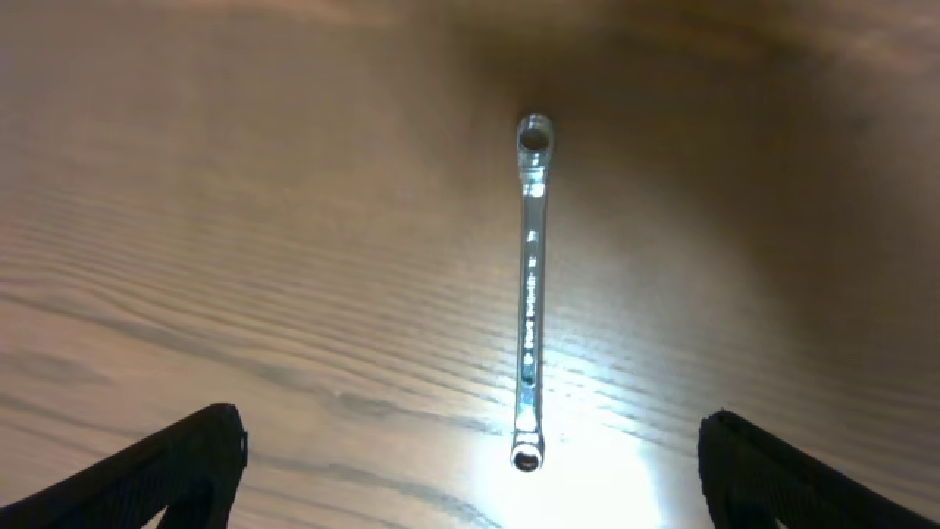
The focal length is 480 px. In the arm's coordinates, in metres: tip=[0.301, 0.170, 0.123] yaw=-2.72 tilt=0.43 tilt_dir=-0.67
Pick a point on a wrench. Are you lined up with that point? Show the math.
Wrench: at (536, 131)
Going straight down, the gripper lands at: (530, 315)
Offset right in the picture ≈ 0.002 m
Offset up in the picture ≈ 0.086 m
Picture right, in the arm's axes = (cos(yaw), sin(yaw)) = (cos(-2.72), sin(-2.72)) = (-0.912, -0.409)
Picture up, in the arm's axes = (-sin(yaw), cos(yaw)) = (0.409, -0.912)
Move = offset right × picture right + offset up × picture up = 0.002 × (-0.912, -0.409) + 0.086 × (0.409, -0.912) = (0.033, -0.079) m
Target = tip + move = (0.301, 0.170) + (0.033, -0.079) = (0.334, 0.091) m
Distance to move = √(0.033² + (-0.079)²) = 0.086 m
Lined up (within 0.02 m)? 0.086 ≥ 0.02, so no
